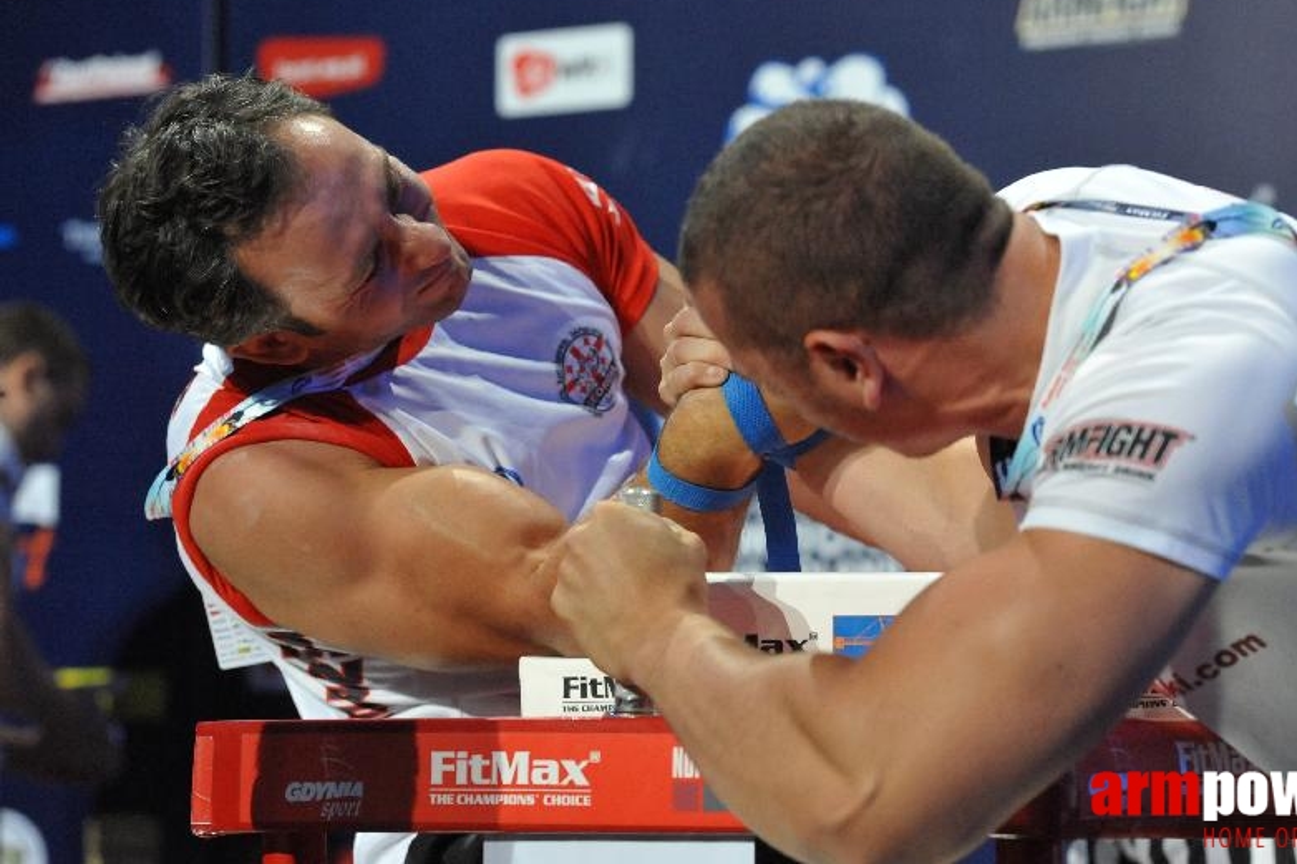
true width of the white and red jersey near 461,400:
0.43 metres
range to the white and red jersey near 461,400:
1.91 metres
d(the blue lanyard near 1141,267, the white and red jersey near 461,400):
0.67 metres
